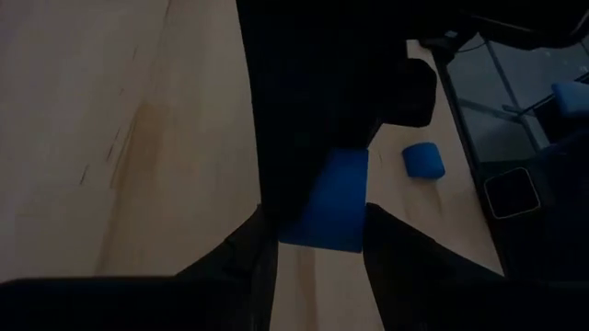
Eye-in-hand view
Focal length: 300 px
closest to cam between the point at (x=171, y=267) and the point at (x=462, y=268)?
Options: the point at (x=171, y=267) | the point at (x=462, y=268)
Answer:
the point at (x=462, y=268)
closest to cam between the point at (x=241, y=85) and the point at (x=538, y=98)?
Options: the point at (x=241, y=85) | the point at (x=538, y=98)
Answer:
the point at (x=241, y=85)
closest to cam between the point at (x=200, y=80) and the point at (x=484, y=70)?
Options: the point at (x=484, y=70) | the point at (x=200, y=80)
Answer:
the point at (x=200, y=80)
how far away is the point at (x=171, y=267) from the point at (x=484, y=70)
Options: 274.8 cm | 1071.1 cm | 2114.6 cm | 542.5 cm
Answer:
274.8 cm
Please determine how far apart the point at (x=200, y=80) and the point at (x=462, y=268) are.
Options: 24.5 cm | 12.6 cm | 47.9 cm | 93.4 cm
Answer:
24.5 cm
